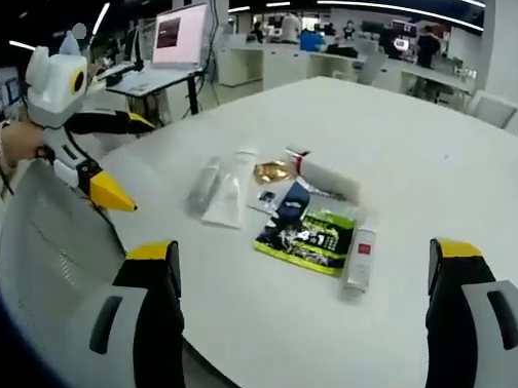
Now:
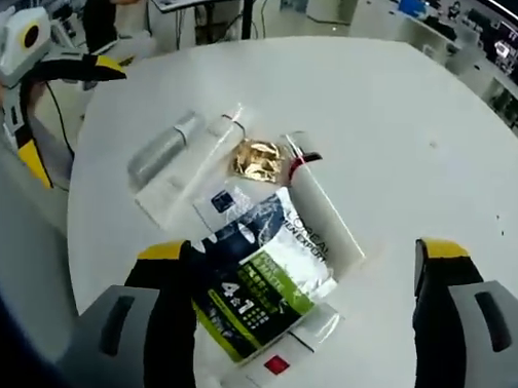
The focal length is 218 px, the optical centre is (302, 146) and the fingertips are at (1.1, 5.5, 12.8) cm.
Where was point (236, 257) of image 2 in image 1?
[296, 217]
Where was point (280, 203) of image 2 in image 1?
[301, 185]
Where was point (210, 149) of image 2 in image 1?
[243, 171]
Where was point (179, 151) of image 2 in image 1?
[220, 180]
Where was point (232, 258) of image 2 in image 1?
[294, 218]
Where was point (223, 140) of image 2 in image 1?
[248, 164]
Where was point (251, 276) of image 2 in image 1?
[312, 222]
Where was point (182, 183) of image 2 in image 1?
[236, 195]
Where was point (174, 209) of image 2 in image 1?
[239, 212]
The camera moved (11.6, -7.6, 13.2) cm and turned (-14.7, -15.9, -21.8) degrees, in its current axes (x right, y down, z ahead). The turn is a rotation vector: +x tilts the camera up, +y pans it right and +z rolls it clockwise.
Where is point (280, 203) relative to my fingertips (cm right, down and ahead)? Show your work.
Same point in image 1: (301, 185)
Lens distortion: small
Without the rotation = (301, 185) rotated by (14.7, 15.9, 21.8) degrees = (357, 138)
Disparity in x = 357 - 280 = 77 px
Pixels from centre = 357 - 302 = 55 px
Depth = (focal length · move right - pixels from centre · move ahead) / disparity = (218 · 11.6 - 55 · 13.2) / 77 = (2528.8 - 726) / 77 = 1802.8 / 77 = 23.4 cm
Right of the camera ≈ -2.5 cm
Down from the camera ≈ 6.3 cm
Offset = (right, down, depth) - fingertips = (-2.5, 6.3, 23.4) - (1.1, 5.5, 12.8) = (-3.6, 0.8, 10.6) cm
Would the fingertips close on that exact spot? no
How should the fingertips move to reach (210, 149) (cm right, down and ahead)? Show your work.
Same point in image 1: (243, 171)
Lens distortion: small
Without the rotation = (243, 171) rotated by (14.7, 15.9, 21.8) degrees = (309, 104)
Disparity in x = 309 - 210 = 99 px
Pixels from centre = 309 - 302 = 7 px
Depth = (focal length · move right - pixels from centre · move ahead) / disparity = (218 · 11.6 - 7 · 13.2) / 99 = (2528.8 - 92.4) / 99 = 2436.4 / 99 = 24.6 cm
Right of the camera ≈ -11.1 cm
Down from the camera ≈ 0.3 cm
Offset = (right, down, depth) - fingertips = (-11.1, 0.3, 24.6) - (1.1, 5.5, 12.8) = (-12.2, -5.2, 11.8) cm
Would the fingertips close on that exact spot? no
